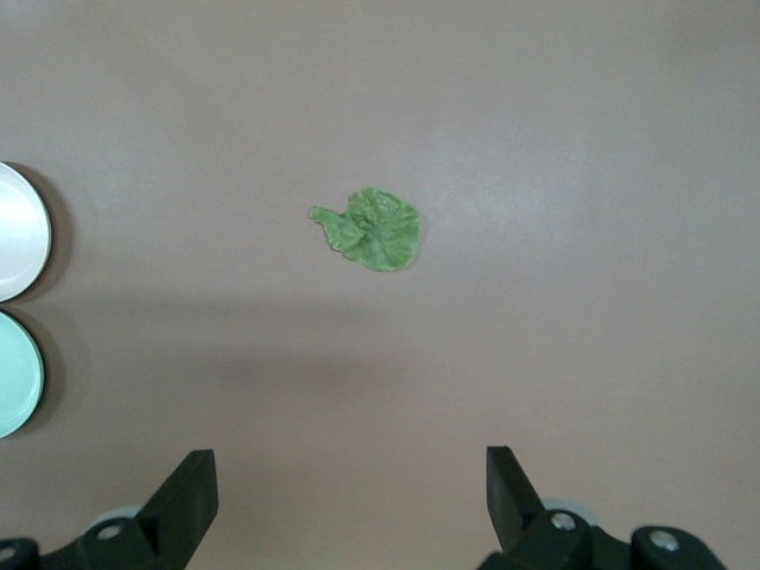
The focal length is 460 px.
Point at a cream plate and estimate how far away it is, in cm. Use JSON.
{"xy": [18, 232], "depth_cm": 62.6}
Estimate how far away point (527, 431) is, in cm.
63.0
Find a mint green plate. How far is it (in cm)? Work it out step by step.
Location: (16, 372)
Edges: (22, 324), (22, 426)
Span in pixels = 426 - 324 = 102 px
Physical span ≈ 14.4 cm
Distance from the camera = focal length × physical span / span in pixels = 460 × 14.4 / 102 = 64.9 cm
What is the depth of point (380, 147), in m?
0.604
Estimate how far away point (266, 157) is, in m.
0.613
